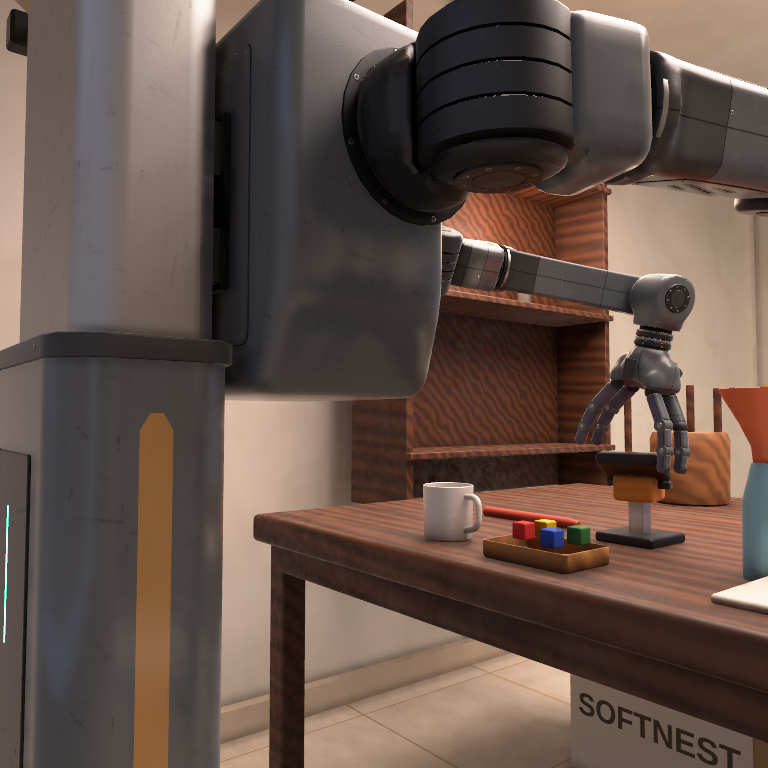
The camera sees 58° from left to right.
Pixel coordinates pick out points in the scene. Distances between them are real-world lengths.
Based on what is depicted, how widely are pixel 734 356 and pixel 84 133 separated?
4.526 meters

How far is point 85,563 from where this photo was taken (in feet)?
1.355

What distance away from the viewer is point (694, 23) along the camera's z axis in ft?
9.888

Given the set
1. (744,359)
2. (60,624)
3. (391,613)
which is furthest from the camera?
(744,359)

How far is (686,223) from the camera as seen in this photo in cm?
398.6

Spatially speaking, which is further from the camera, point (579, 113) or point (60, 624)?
point (579, 113)

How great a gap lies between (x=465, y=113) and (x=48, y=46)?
32.5cm

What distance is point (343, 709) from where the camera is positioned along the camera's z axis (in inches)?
90.62

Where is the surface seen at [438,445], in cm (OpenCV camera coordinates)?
(19.1, 21.6, 241.7)

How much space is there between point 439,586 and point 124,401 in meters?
0.741

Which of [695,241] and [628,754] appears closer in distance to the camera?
[628,754]

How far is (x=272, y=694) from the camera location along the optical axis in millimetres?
1504

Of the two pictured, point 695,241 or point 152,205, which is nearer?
point 152,205

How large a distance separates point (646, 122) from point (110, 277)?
1.212 feet

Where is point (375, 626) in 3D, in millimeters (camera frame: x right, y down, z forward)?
(-31, 878, 2491)

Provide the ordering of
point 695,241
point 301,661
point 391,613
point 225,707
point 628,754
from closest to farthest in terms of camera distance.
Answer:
1. point 301,661
2. point 628,754
3. point 225,707
4. point 391,613
5. point 695,241

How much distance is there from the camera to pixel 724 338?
4222mm

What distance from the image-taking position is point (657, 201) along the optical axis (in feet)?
12.460

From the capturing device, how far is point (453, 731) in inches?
84.32

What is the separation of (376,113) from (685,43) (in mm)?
3328

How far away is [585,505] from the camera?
5.565 ft

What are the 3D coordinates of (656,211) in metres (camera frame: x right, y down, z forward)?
(1.499, -0.949, 3.787)

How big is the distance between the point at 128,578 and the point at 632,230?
11.971ft
